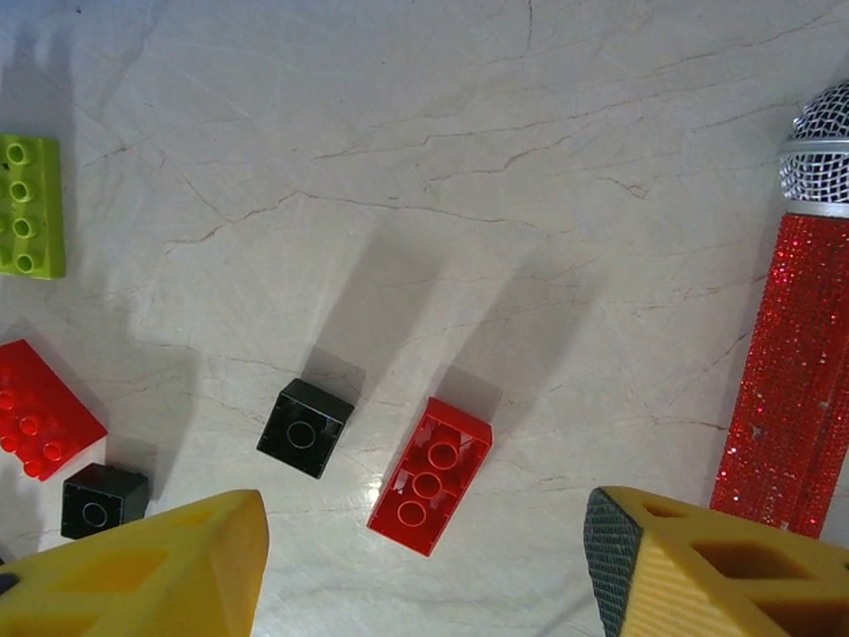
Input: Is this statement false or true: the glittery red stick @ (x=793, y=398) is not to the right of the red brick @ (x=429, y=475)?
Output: false
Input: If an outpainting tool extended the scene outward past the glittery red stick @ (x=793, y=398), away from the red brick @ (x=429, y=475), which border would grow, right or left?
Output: right
